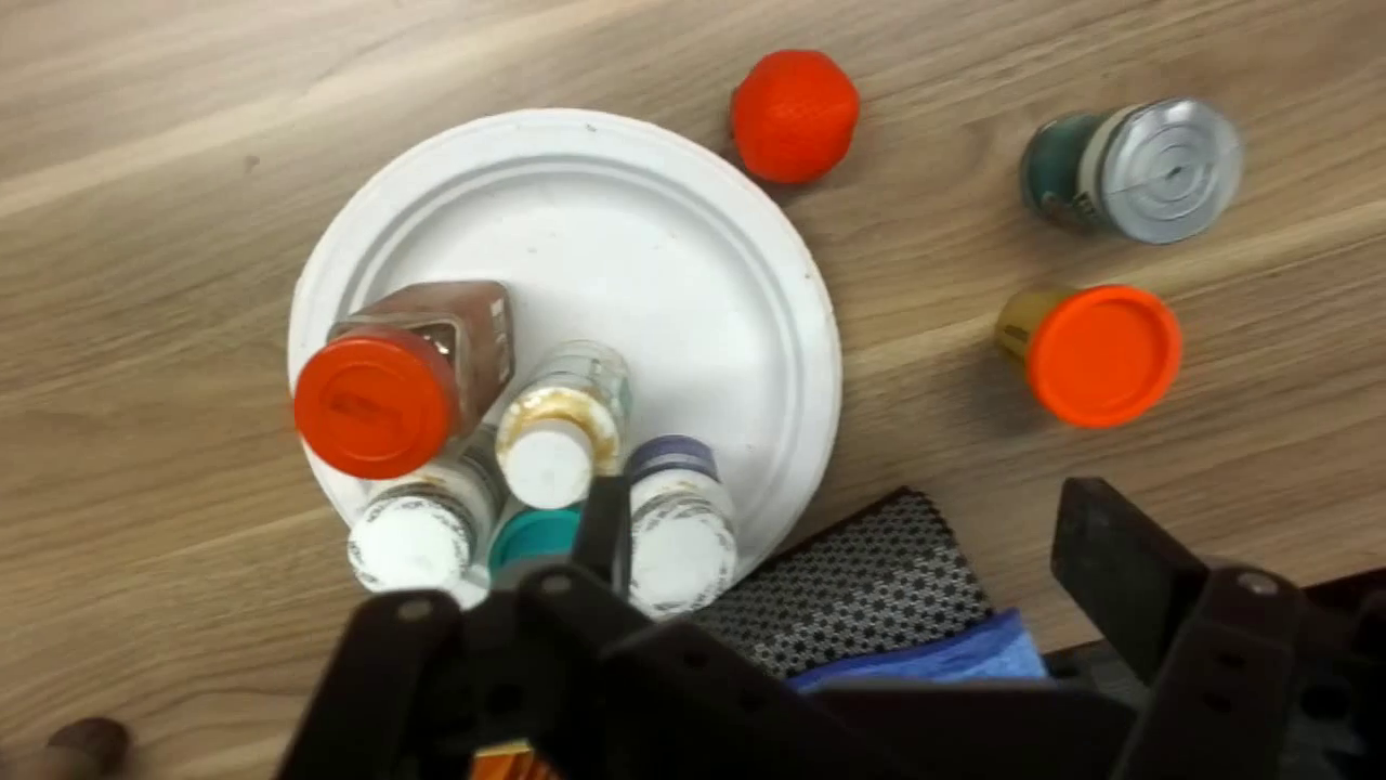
- the orange plushie seen at (796, 117) measured width: 4 centimeters
- greater camera distance (the white plate seen at (693, 281), the orange plushie seen at (796, 117)): The white plate
- 3D distance between the orange plushie seen at (796, 117) and the white plate seen at (693, 281): 8 centimeters
